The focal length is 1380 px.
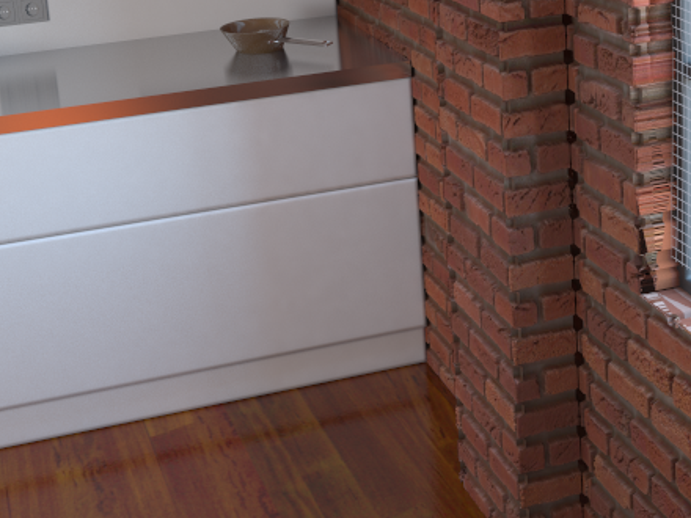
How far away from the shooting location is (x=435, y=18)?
9.58 feet

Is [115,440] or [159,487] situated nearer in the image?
[159,487]

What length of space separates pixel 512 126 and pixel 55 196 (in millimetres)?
1326

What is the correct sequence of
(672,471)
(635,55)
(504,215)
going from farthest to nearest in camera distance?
(504,215)
(672,471)
(635,55)

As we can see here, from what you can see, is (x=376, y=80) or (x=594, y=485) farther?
(x=376, y=80)

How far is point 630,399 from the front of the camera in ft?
8.64

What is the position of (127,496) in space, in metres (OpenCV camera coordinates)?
(-0.51, 0.55, 3.39)

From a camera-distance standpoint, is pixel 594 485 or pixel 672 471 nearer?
pixel 672 471

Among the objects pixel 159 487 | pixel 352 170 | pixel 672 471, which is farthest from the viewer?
pixel 352 170

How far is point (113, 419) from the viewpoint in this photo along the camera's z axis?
3722mm

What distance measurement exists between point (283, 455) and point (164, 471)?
0.95ft

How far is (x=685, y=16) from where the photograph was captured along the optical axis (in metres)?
2.27

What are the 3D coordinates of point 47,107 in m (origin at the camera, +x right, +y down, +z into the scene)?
(-0.73, -0.37, 3.40)

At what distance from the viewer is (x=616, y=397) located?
273 centimetres

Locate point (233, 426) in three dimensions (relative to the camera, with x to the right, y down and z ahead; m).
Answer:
(-0.29, 0.42, 3.67)

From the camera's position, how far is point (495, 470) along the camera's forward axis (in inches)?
120

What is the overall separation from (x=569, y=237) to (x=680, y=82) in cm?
49

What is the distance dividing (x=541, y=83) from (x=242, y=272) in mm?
1276

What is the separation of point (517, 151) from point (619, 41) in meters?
0.34

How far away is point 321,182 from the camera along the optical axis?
3640mm

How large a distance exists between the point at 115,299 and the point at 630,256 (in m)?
1.53

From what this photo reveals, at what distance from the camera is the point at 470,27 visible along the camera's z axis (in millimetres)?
2725

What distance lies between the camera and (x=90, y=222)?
3.51 metres
